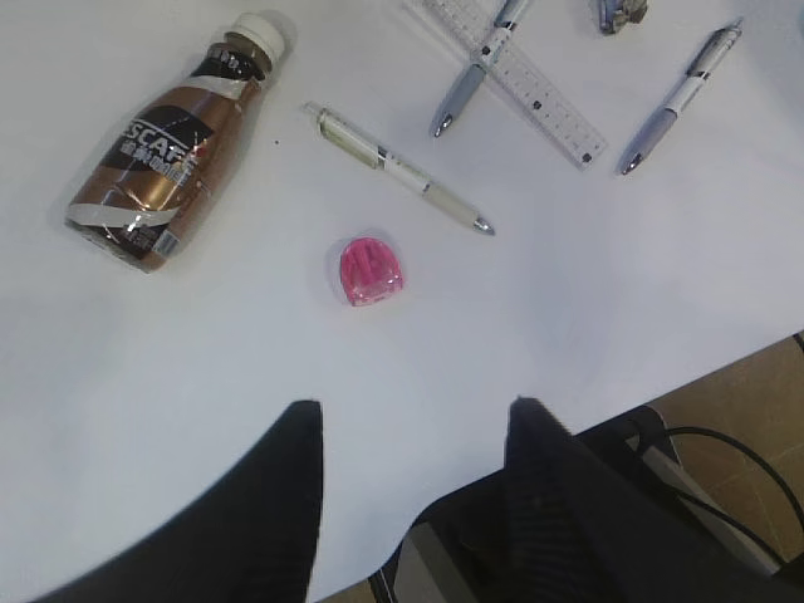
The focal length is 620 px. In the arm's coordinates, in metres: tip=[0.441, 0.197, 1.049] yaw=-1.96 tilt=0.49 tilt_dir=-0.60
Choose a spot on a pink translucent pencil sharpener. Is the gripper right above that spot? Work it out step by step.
Pink translucent pencil sharpener: pixel (372, 279)
Where the gripper would land: (358, 379)
Error right in the image ≈ 0.007 m
Error up in the image ≈ 0.063 m
Image right, in the arm's axes = (cos(yaw), sin(yaw)) = (cos(-1.96), sin(-1.96)) = (-0.379, -0.925)
Image up, in the arm's axes = (-sin(yaw), cos(yaw)) = (0.925, -0.379)
Move = error right × image right + error up × image up = 0.007 × (-0.379, -0.925) + 0.063 × (0.925, -0.379) = (0.056, -0.030) m
New position = tip + move = (0.441, 0.197) + (0.056, -0.030) = (0.497, 0.167) m
Length of the move = √(0.056² + (-0.030)²) = 0.064 m
Lined up (within 0.02 m)? 0.064 ≥ 0.02, so no
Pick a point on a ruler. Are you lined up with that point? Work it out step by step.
Ruler: pixel (467, 24)
Where the gripper would land: (358, 379)
Error right in the image ≈ 0.070 m
Error up in the image ≈ 0.241 m
Image right, in the arm's axes = (cos(yaw), sin(yaw)) = (cos(-1.96), sin(-1.96)) = (-0.379, -0.925)
Image up, in the arm's axes = (-sin(yaw), cos(yaw)) = (0.925, -0.379)
Move = error right × image right + error up × image up = 0.070 × (-0.379, -0.925) + 0.241 × (0.925, -0.379) = (0.196, -0.156) m
New position = tip + move = (0.441, 0.197) + (0.196, -0.156) = (0.637, 0.041) m
Length of the move = √(0.196² + (-0.156)²) = 0.251 m
Lined up (within 0.02 m)? 0.251 ≥ 0.02, so no
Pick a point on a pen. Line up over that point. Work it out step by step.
Pen: pixel (344, 135)
Where the gripper would land: (358, 379)
Error right in the image ≈ -0.013 m
Error up in the image ≈ 0.158 m
Image right, in the arm's axes = (cos(yaw), sin(yaw)) = (cos(-1.96), sin(-1.96)) = (-0.379, -0.925)
Image up, in the arm's axes = (-sin(yaw), cos(yaw)) = (0.925, -0.379)
Move = error right × image right + error up × image up = -0.013 × (-0.379, -0.925) + 0.158 × (0.925, -0.379) = (0.151, -0.048) m
New position = tip + move = (0.441, 0.197) + (0.151, -0.048) = (0.592, 0.149) m
Length of the move = √(0.151² + (-0.048)²) = 0.158 m
Lined up already (within 0.02 m)? 0.158 ≥ 0.02, so no
